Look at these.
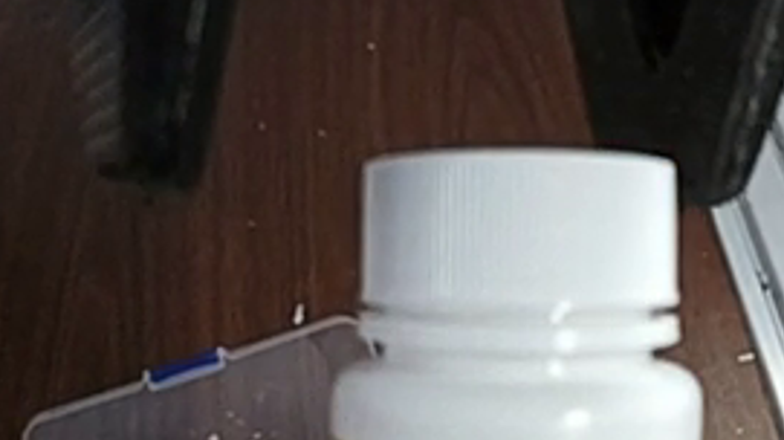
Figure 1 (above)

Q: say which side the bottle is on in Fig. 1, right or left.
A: right
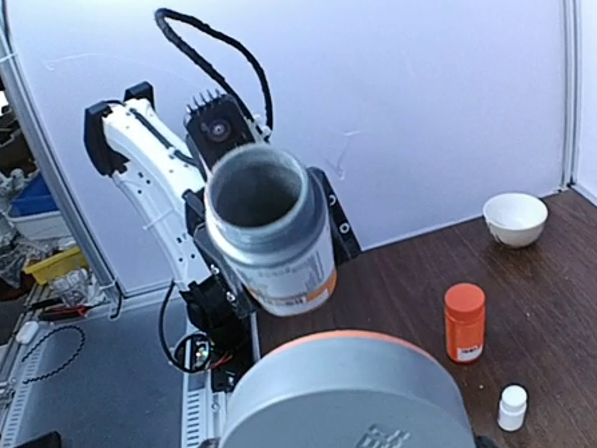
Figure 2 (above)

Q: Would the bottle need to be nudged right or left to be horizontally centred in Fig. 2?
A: left
